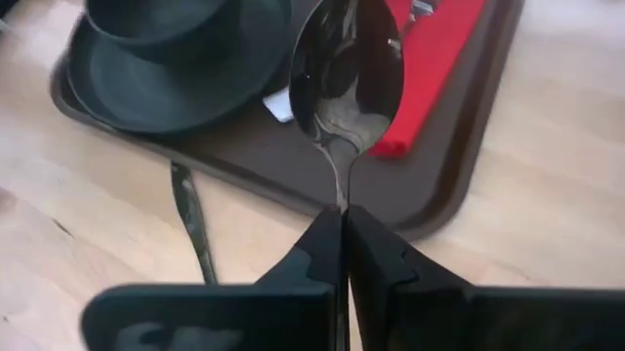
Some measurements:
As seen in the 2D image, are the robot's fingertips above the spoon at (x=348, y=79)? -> No
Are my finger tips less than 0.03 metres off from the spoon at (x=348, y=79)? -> No
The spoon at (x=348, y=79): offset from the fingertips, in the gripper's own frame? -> 0.002 metres right, 0.048 metres up, 0.019 metres forward
